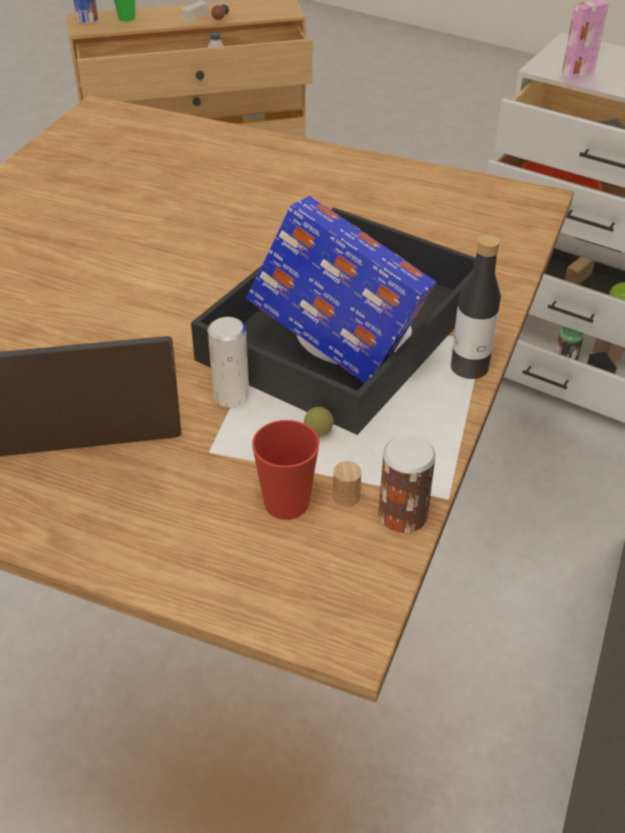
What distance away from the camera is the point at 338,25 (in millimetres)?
4846

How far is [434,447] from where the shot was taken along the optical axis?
139.9cm

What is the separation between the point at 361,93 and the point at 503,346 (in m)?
3.029

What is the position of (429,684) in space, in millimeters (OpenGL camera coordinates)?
(257, -591, -2162)

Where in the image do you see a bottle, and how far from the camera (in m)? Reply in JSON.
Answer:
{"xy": [477, 314], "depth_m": 1.422}

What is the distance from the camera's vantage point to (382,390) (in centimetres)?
142.6

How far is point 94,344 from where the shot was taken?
1.231 metres

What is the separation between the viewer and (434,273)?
1.674 m

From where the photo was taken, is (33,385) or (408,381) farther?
(408,381)

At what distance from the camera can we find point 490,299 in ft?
4.624

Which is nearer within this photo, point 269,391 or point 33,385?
point 33,385

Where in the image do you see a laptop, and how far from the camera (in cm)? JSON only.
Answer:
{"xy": [88, 395], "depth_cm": 130.1}

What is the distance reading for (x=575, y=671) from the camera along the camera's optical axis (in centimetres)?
218.9

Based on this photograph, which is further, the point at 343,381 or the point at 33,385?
the point at 343,381

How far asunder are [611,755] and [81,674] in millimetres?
1200

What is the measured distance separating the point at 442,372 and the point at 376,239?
0.314 meters

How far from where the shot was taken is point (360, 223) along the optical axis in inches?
67.00

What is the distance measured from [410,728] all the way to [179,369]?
1.016 metres

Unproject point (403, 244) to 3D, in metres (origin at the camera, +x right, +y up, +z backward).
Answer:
(0.155, 0.294, -1.675)
